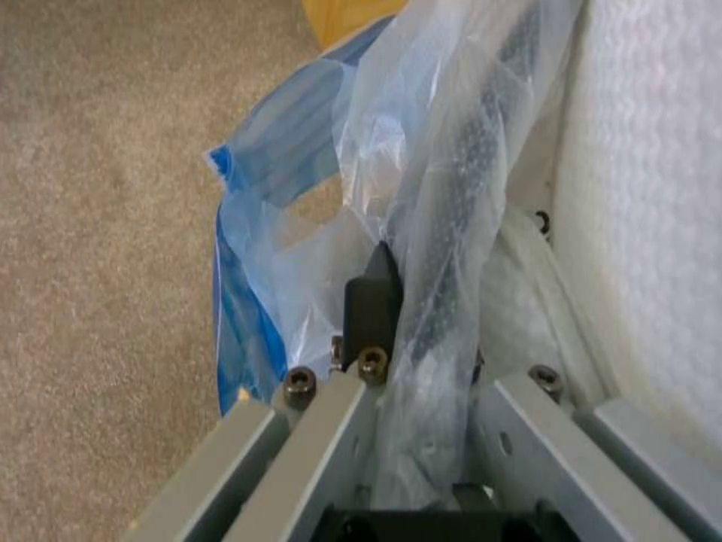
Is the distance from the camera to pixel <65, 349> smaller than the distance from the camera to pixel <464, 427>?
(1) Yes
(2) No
2
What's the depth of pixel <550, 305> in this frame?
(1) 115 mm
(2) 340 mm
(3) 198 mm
1
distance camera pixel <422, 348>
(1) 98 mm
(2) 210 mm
1
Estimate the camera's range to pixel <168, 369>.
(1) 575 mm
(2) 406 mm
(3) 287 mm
2
